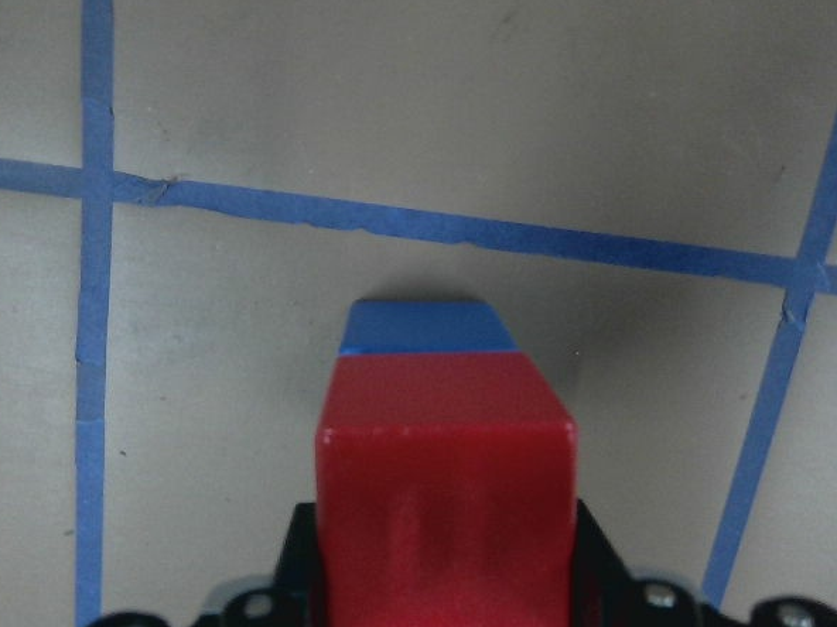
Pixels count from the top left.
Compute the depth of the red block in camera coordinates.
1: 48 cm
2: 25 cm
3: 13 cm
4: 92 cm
3: 13 cm
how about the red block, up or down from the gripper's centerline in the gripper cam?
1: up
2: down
1: up
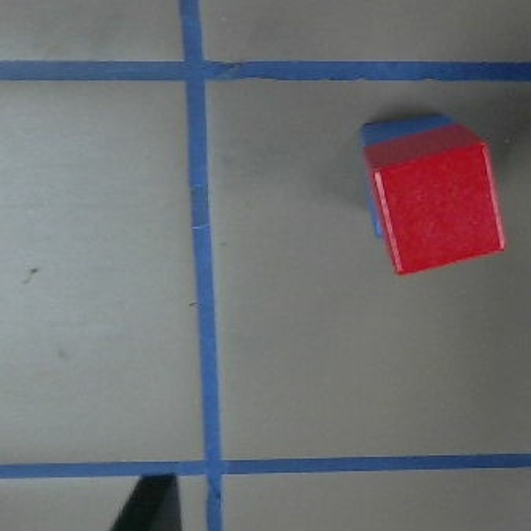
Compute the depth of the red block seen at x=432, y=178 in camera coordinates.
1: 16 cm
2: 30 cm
2: 30 cm
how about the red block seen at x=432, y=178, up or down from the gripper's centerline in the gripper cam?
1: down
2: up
2: up
